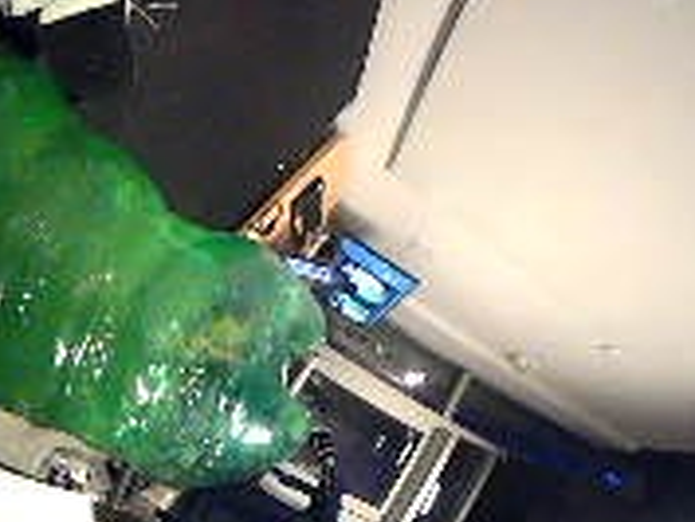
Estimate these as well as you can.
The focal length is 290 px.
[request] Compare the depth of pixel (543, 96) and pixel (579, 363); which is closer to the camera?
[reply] pixel (543, 96)
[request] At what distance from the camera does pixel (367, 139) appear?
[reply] 891 mm
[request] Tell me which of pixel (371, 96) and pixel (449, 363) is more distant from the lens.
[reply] pixel (449, 363)
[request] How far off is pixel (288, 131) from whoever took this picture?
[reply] 556 mm
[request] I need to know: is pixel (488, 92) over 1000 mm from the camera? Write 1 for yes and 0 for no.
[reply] 0
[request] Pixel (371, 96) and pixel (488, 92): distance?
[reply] 316 mm
